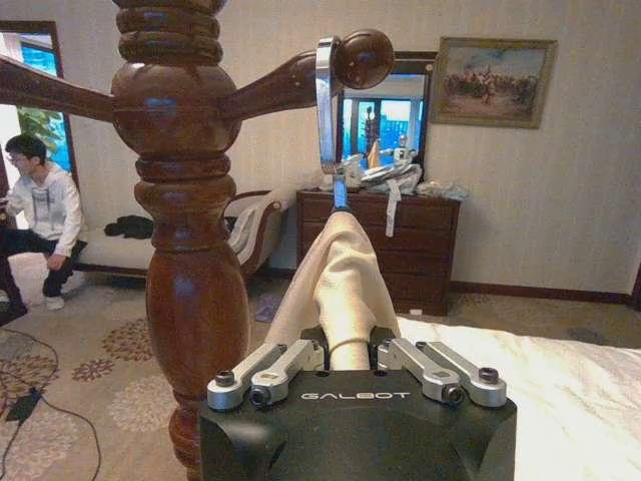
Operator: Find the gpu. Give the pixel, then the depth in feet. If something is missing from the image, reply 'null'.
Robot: null
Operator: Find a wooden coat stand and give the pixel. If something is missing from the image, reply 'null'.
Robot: <186, 242>
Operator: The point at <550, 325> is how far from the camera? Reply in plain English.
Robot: The point at <550, 325> sits about 9.6 ft away.
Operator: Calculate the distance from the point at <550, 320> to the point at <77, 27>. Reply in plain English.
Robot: About 14.7 ft.
